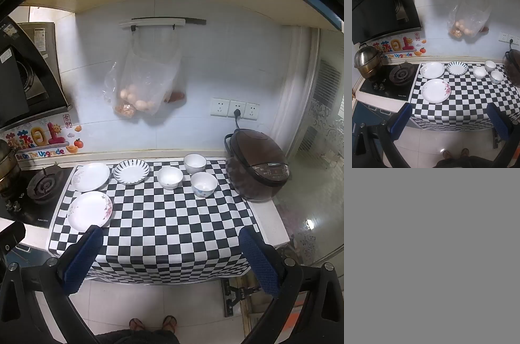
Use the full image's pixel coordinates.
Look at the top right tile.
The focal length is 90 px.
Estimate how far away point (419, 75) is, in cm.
73.0
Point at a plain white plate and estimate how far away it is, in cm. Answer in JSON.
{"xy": [432, 70], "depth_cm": 78.2}
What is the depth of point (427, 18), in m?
0.580
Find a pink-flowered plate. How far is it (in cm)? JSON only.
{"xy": [435, 90], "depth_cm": 63.0}
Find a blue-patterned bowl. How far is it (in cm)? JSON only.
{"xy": [496, 77], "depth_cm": 65.5}
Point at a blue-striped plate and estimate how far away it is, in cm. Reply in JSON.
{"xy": [457, 68], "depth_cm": 79.8}
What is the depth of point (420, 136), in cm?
101.2
